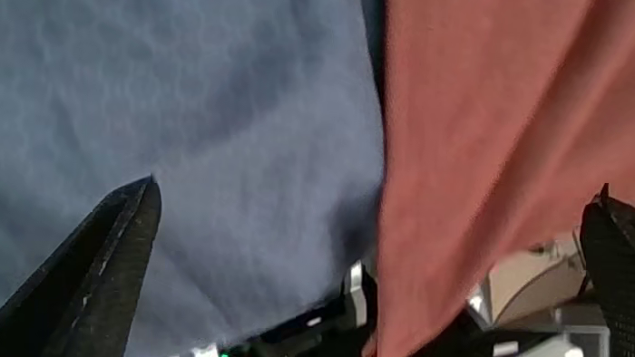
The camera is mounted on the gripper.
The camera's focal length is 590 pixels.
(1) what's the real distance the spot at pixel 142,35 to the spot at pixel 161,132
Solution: Roughly 27 millimetres.
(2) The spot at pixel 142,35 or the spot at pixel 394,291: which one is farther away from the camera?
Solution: The spot at pixel 394,291.
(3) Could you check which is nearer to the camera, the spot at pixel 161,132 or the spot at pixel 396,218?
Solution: The spot at pixel 161,132.
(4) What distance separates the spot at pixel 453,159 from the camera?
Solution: Roughly 237 millimetres.
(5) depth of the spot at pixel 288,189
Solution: Roughly 207 millimetres.
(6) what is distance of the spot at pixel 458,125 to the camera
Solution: Roughly 230 millimetres.
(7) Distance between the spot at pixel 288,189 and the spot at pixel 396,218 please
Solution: Roughly 52 millimetres.
